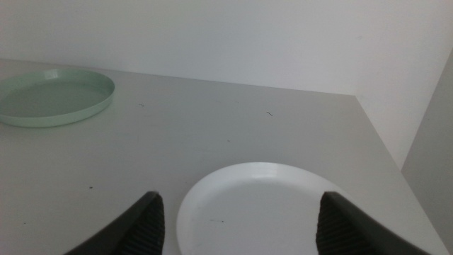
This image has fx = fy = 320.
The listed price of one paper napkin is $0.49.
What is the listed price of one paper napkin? $0.49 per napkin
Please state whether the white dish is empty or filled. The white dish is empty.
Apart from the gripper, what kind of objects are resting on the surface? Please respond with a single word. Dishes
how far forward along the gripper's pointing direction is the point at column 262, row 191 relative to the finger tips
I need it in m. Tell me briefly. It's 0.224 m.
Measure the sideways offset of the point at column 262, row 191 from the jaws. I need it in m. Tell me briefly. Just about 0.034 m to the right.
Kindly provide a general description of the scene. The photo shows a plain grey surface with light walls behind it. A round dish rests towards the front and another shallow round dish sits at the far left. Two dark, blurred gripper fingers are visible along the lower edge.
